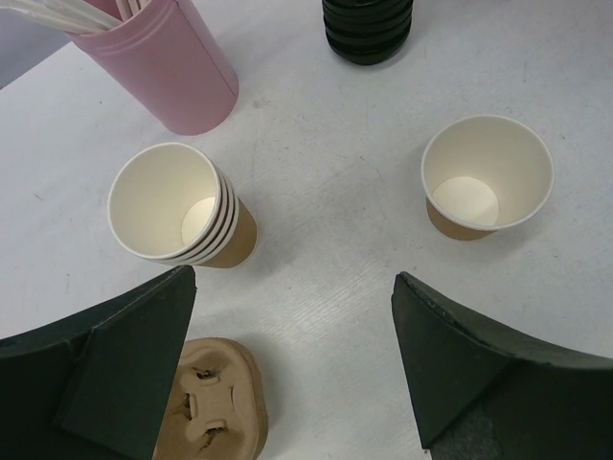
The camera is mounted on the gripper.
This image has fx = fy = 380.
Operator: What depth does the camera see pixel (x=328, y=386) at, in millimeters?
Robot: Roughly 335 millimeters from the viewpoint.
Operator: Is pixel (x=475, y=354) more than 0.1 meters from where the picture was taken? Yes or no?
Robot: no
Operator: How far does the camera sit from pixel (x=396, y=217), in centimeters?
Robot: The camera is 36.0 centimeters from pixel (x=396, y=217).
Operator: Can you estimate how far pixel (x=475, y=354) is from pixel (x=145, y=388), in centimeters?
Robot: About 8.7 centimeters apart.
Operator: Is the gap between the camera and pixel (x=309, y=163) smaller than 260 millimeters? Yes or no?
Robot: no
